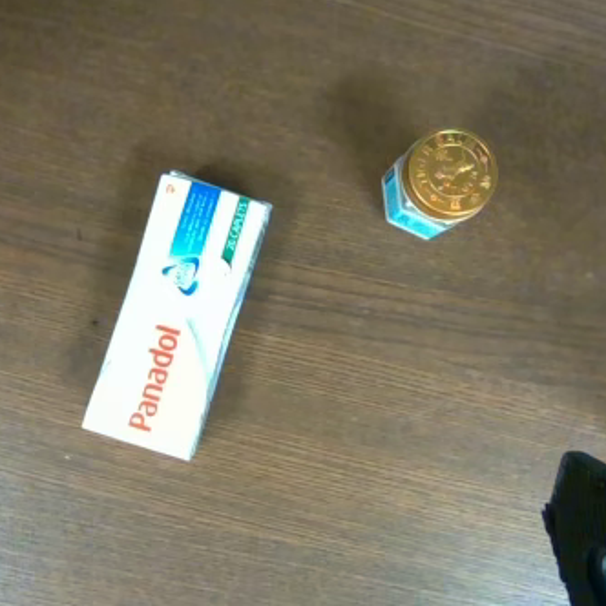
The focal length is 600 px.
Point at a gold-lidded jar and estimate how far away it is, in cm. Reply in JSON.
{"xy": [440, 179], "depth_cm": 25.3}
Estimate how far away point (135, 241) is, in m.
0.296
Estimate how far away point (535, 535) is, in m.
0.289
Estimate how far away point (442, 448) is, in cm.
29.1
